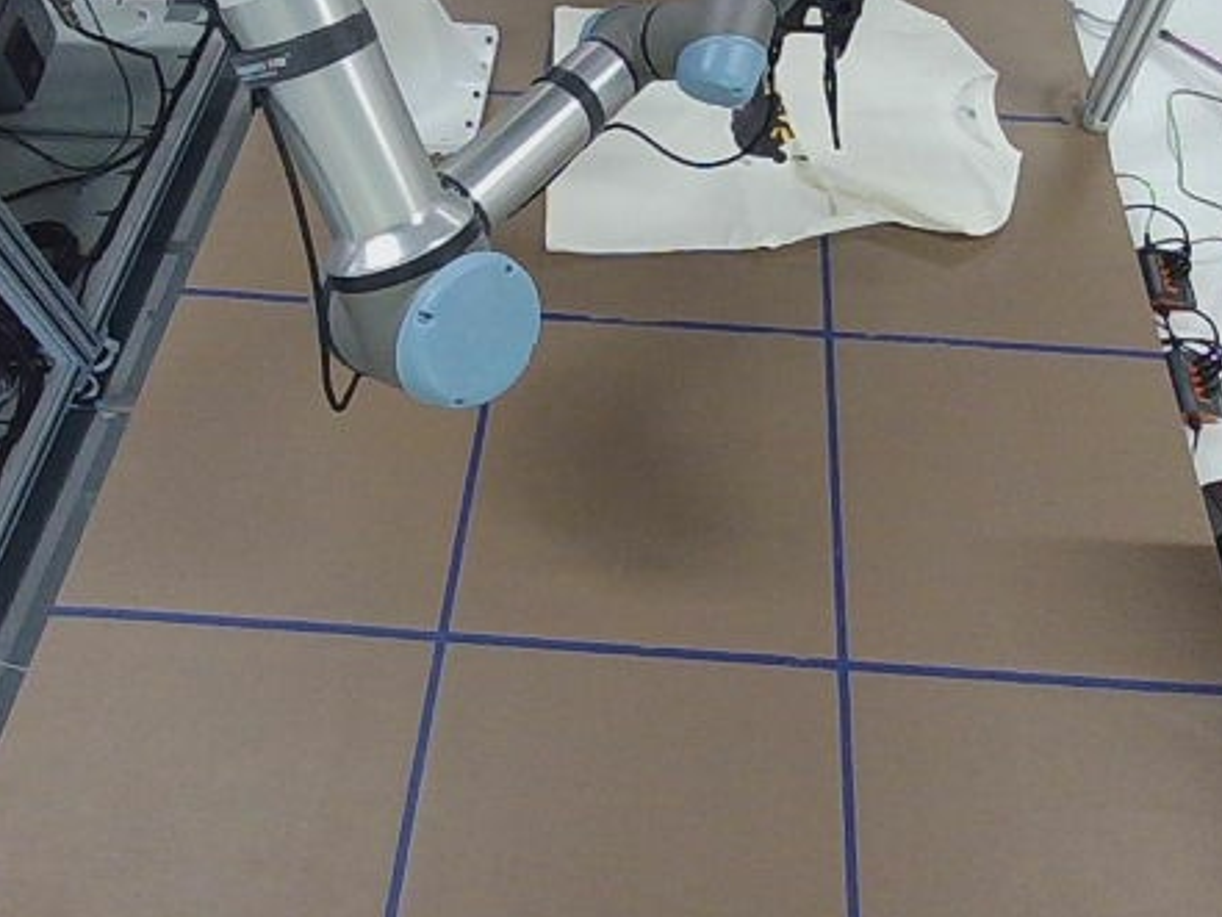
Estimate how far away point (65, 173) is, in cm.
240.7
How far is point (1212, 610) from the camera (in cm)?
104.1
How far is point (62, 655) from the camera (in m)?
1.010
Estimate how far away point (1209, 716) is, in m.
0.977
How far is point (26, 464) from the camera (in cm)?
196.4
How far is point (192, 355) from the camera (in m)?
1.219
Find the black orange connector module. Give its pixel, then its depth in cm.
(1167, 275), 137.9 cm
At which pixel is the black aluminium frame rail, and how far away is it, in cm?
(151, 128), 245.4 cm
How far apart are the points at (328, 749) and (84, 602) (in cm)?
30.6
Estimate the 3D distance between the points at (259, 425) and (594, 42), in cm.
57.3
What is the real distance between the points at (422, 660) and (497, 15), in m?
1.012
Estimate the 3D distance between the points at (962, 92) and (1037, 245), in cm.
29.2
